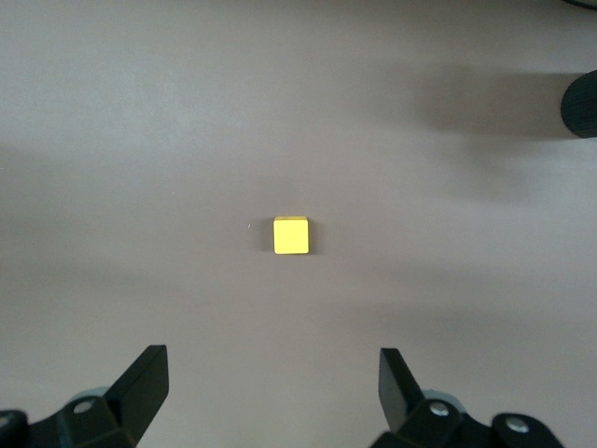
* **distance from camera to the spot at pixel <469, 273> (inches):** 23
* **point-to-point distance the spot at pixel <249, 172>–the spot at pixel <534, 198> (inches):** 18
* **Distance (the spot at pixel <481, 431>, the block at <290, 236>) (inches):** 17
* **lens-to-block at <290, 236> distance (inches):** 21
